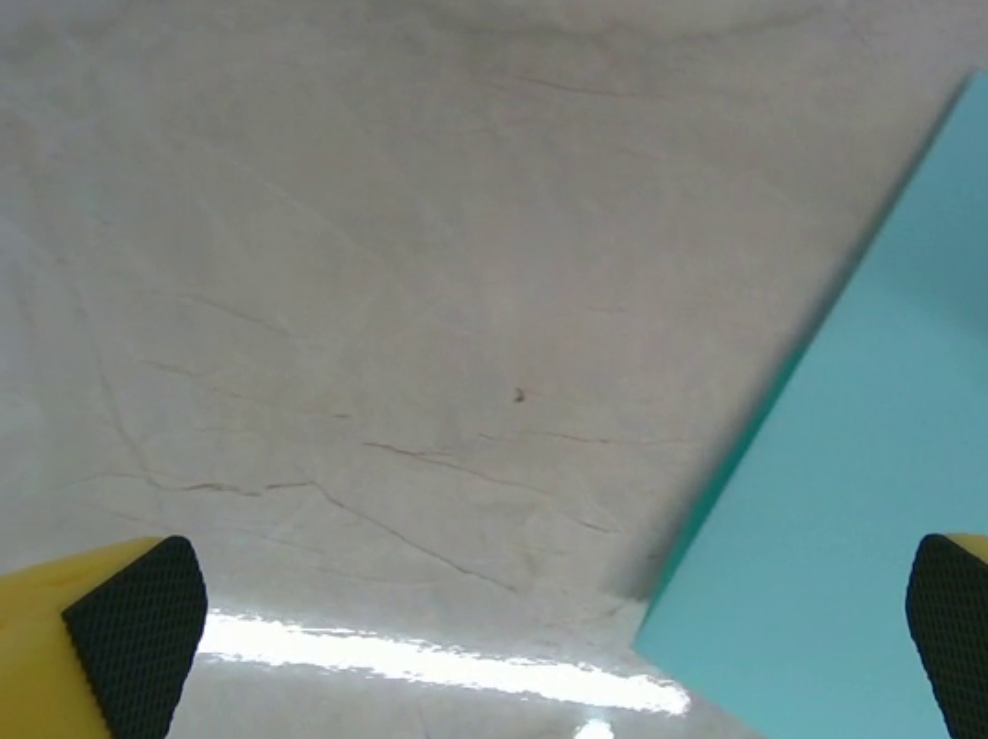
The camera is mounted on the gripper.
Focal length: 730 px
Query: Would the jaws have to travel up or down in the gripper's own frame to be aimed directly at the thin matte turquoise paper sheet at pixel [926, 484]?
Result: down
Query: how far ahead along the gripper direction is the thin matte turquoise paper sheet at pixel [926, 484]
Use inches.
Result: approx. 4.1 in
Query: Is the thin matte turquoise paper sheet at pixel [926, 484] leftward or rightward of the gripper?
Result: right
